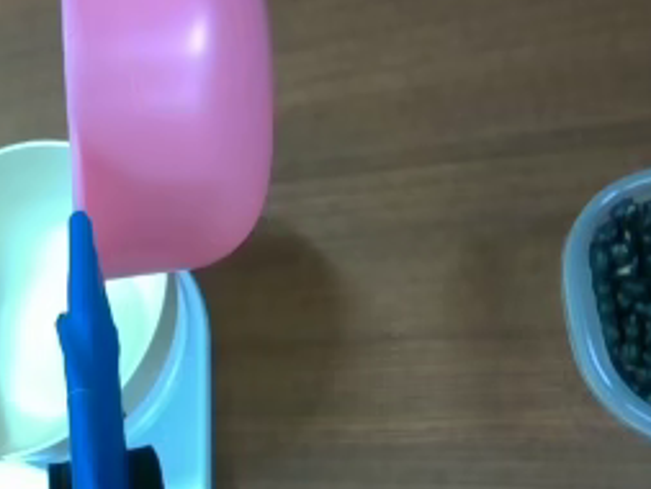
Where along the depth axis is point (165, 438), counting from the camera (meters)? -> 0.421
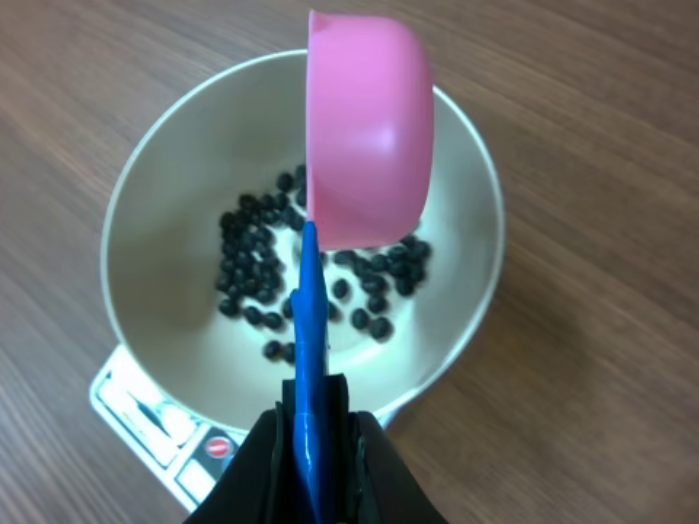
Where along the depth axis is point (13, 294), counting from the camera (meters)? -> 0.324
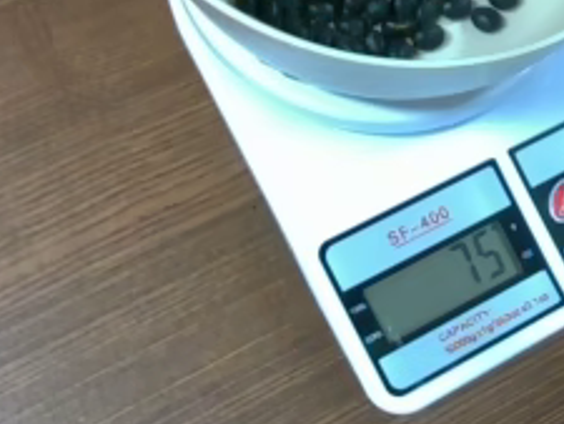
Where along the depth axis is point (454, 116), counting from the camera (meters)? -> 0.268
